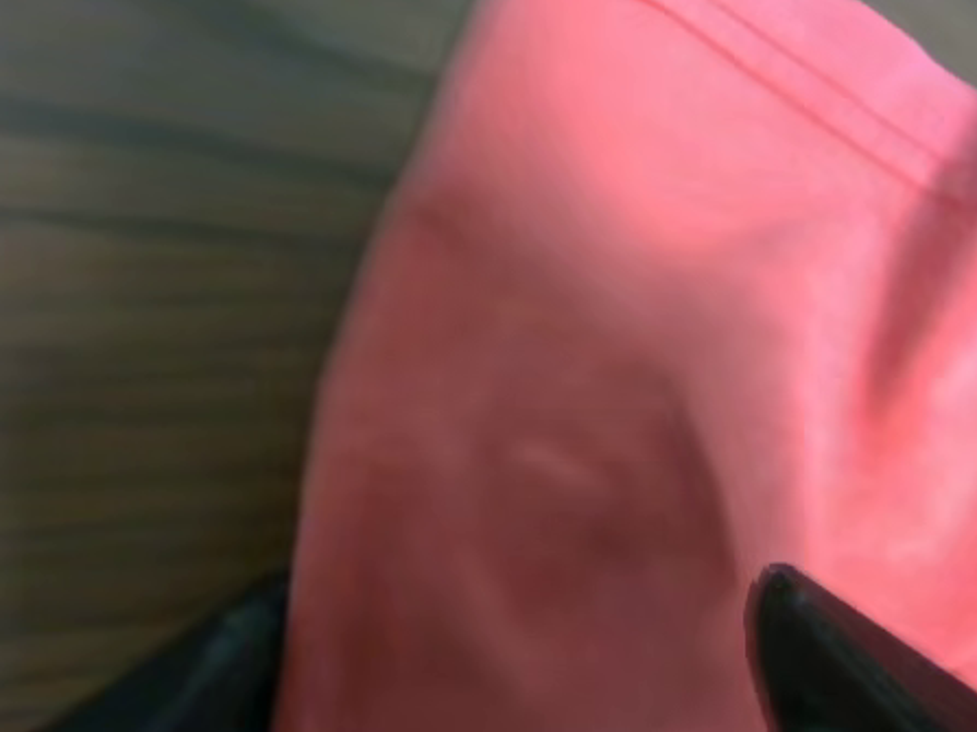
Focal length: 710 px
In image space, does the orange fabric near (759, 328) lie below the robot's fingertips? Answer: no
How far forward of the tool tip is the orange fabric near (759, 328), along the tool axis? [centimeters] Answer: 4.8
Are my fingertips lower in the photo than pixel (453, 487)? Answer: yes
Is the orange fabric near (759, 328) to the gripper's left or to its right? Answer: right
